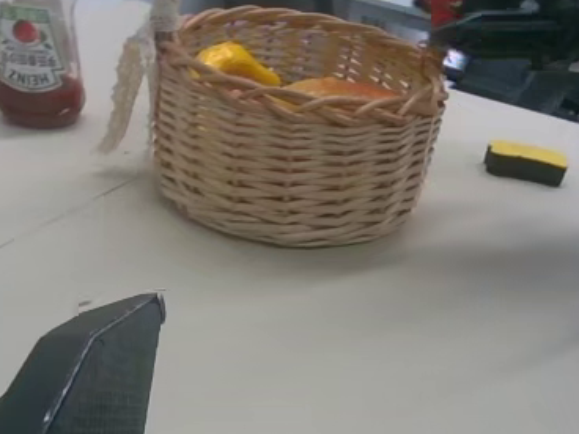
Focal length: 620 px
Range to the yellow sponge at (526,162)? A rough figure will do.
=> 0.54 metres
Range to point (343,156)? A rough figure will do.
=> 0.35 metres
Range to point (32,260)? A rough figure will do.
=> 0.34 metres
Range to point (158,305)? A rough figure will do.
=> 0.10 metres
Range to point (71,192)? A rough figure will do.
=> 0.40 metres
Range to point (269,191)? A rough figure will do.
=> 0.36 metres
